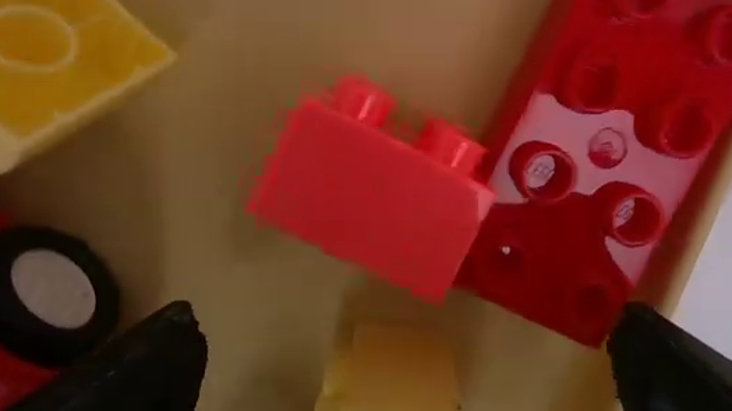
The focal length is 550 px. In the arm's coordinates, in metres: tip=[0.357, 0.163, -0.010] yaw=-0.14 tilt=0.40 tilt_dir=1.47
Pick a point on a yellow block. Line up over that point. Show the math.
Yellow block: pixel (386, 403)
Spot straight below the gripper: (405, 298)
Error right in the picture ≈ -0.003 m
Error up in the picture ≈ -0.008 m
Picture right, in the arm's axes = (cos(yaw), sin(yaw)) = (cos(-0.14), sin(-0.14)) = (0.990, -0.140)
Picture up, in the arm's axes = (-sin(yaw), cos(yaw)) = (0.140, 0.990)
Move = error right * picture right + error up * picture up = -0.003 * (0.990, -0.140) + (-0.008) * (0.140, 0.990) = (-0.004, -0.007) m
Target = tip + move = (0.357, 0.163) + (-0.004, -0.007) = (0.353, 0.156) m
Distance to move = sqrt((-0.004)^2 + (-0.007)^2) = 0.008 m
Lined up already (within 0.02 m)? 0.008 < 0.02, so yes
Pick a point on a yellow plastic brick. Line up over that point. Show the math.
Yellow plastic brick: pixel (43, 50)
Spot straight below the gripper: (405, 298)
Error right in the picture ≈ -0.057 m
Error up in the picture ≈ 0.049 m
Picture right, in the arm's axes = (cos(yaw), sin(yaw)) = (cos(-0.14), sin(-0.14)) = (0.990, -0.140)
Picture up, in the arm's axes = (-sin(yaw), cos(yaw)) = (0.140, 0.990)
Move = error right * picture right + error up * picture up = -0.057 * (0.990, -0.140) + 0.049 * (0.140, 0.990) = (-0.050, 0.056) m
Target = tip + move = (0.357, 0.163) + (-0.050, 0.056) = (0.307, 0.219) m
Distance to move = sqrt((-0.050)^2 + 0.056^2) = 0.075 m
Lined up already (within 0.02 m)? 0.075 >= 0.02, so no
